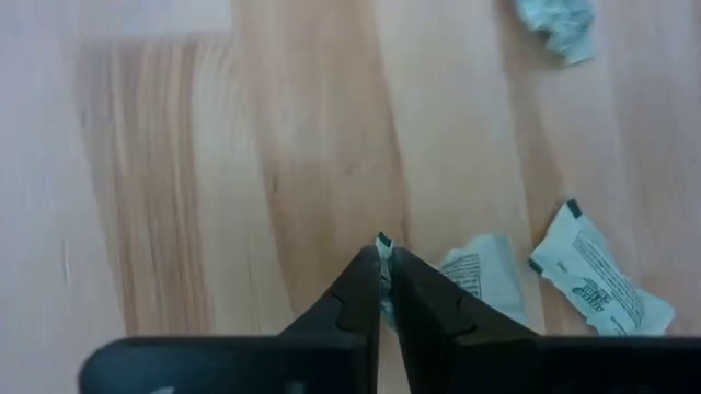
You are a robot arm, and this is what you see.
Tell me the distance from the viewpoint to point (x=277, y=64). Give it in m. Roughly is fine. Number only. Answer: 0.10
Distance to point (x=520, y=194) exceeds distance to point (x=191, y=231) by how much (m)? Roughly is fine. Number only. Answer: 0.03
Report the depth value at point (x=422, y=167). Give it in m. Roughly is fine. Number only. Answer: 0.11
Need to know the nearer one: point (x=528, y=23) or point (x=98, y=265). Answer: point (x=98, y=265)
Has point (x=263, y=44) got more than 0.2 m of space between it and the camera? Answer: No
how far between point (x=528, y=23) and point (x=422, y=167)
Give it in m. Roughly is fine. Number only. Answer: 0.06
